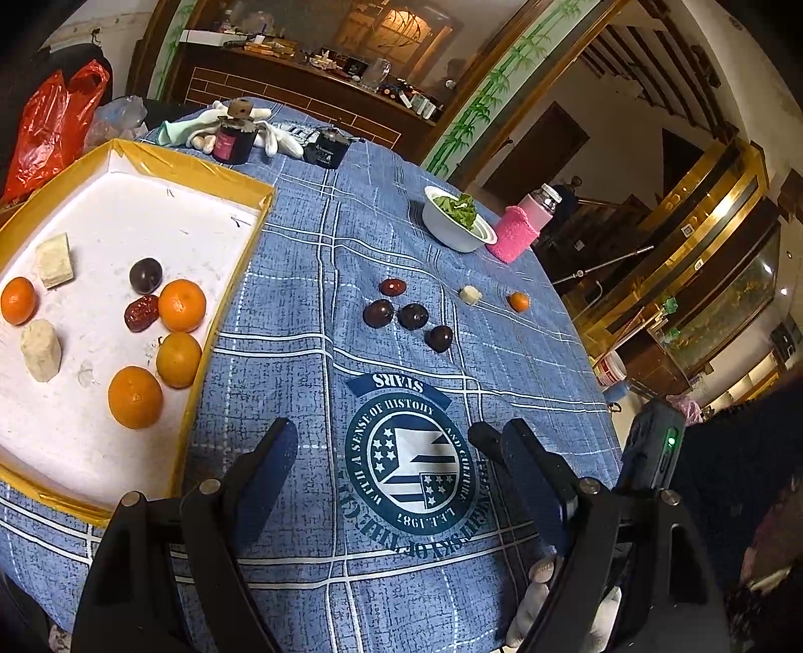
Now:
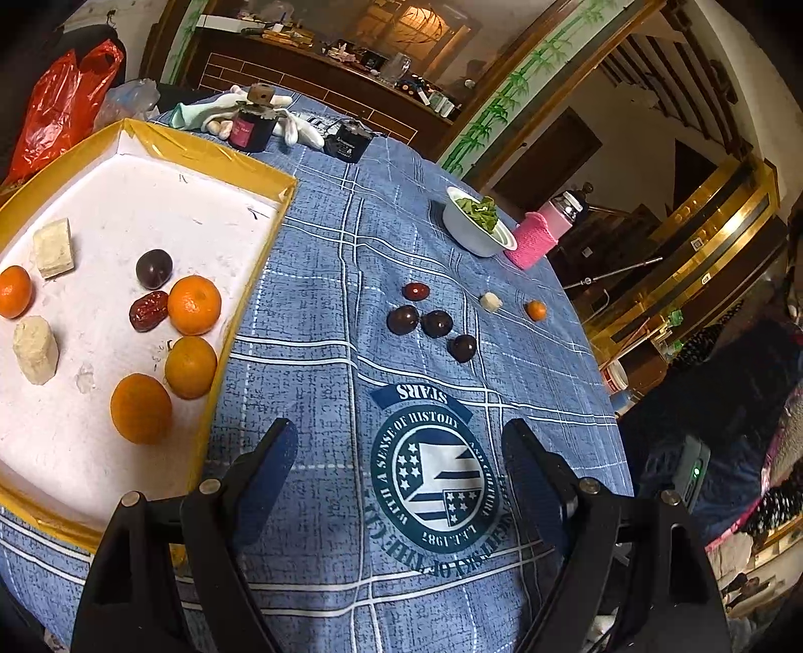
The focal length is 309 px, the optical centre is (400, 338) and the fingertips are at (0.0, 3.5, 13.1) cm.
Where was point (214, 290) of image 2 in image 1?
[200, 292]
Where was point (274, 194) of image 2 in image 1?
[255, 203]
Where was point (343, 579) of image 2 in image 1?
[316, 552]
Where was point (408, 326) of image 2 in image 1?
[383, 319]
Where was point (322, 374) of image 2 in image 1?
[299, 365]
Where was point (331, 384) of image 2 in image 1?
[307, 373]
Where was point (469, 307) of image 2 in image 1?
[447, 300]
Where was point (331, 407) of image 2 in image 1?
[307, 393]
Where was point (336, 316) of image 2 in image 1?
[312, 311]
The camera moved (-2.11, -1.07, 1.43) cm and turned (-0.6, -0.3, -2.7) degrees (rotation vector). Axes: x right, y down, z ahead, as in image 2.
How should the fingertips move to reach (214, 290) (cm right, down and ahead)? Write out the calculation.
Same point in image 1: (200, 292)
Lens distortion: too large to triangulate
Depth by eye ≈ 16.5 cm
Right of the camera ≈ -11.5 cm
Down from the camera ≈ -2.9 cm
Offset = (right, down, depth) - fingertips = (-11.5, -2.9, 16.5) - (0.0, 3.5, 13.1) = (-11.5, -6.4, 3.4) cm
If I closed now, would that point be between the fingertips? no
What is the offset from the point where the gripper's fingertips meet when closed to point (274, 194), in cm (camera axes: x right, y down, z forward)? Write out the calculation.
Same point in image 1: (255, 203)
Lens distortion: too large to triangulate
Depth by eye ≈ 26.6 cm
Right of the camera ≈ -12.5 cm
Down from the camera ≈ -14.3 cm
Offset = (right, down, depth) - fingertips = (-12.5, -14.3, 26.6) - (0.0, 3.5, 13.1) = (-12.5, -17.8, 13.5) cm
If I closed now, would that point be between the fingertips? no
